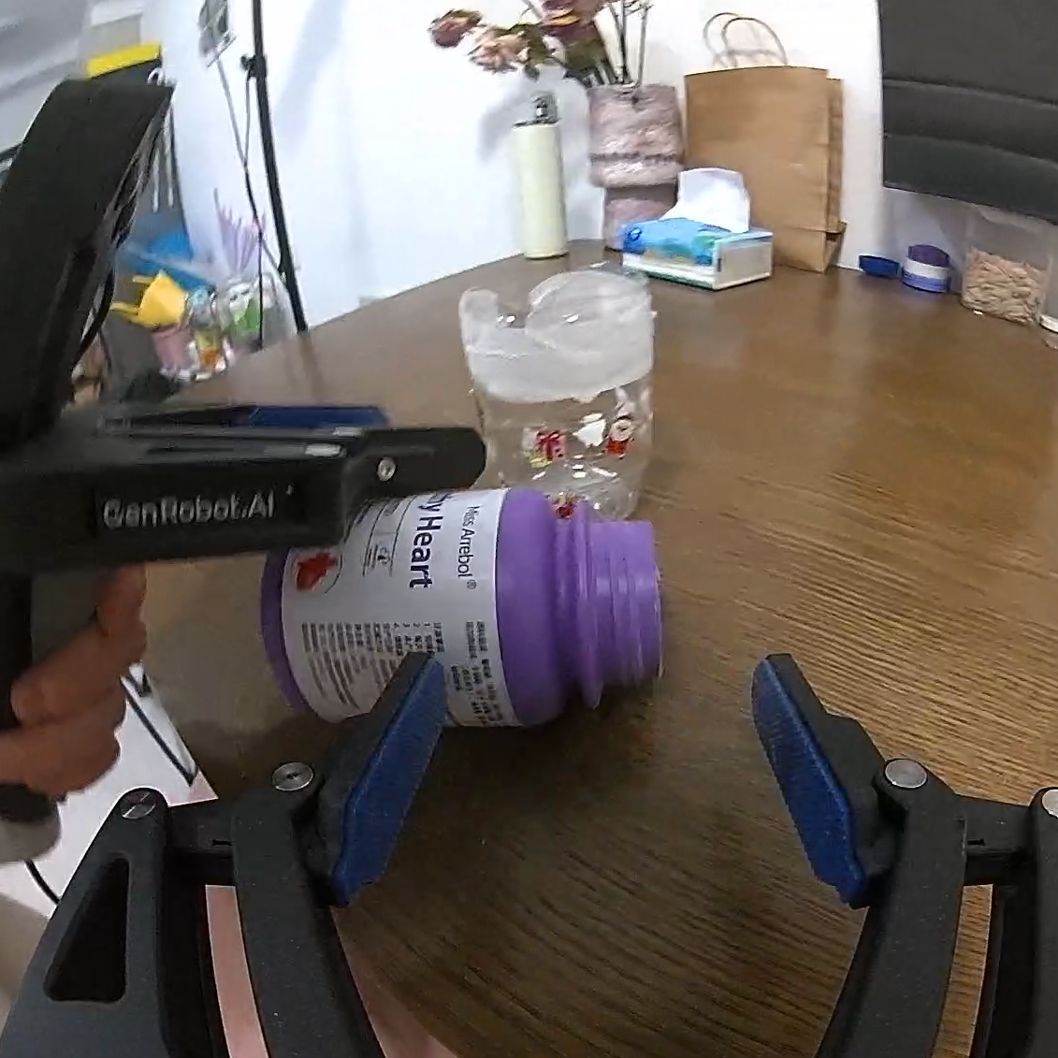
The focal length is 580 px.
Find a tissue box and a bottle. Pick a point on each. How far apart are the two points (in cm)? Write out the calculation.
Tissue box: pixel (688, 251), depth ≈ 51.9 cm
Bottle: pixel (538, 610), depth ≈ 12.1 cm
Offset across the image ≈ 29.2 cm
Depth offset = 51.9 − 12.1 = 39.8 cm
Distance = √(offset across the image² + depth offset²) = √(29.2² + 39.8²) = 49.4 cm
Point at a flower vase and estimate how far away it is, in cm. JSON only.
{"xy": [636, 141], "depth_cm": 62.0}
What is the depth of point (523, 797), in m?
0.136
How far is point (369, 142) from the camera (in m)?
1.033
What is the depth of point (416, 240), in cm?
110.9
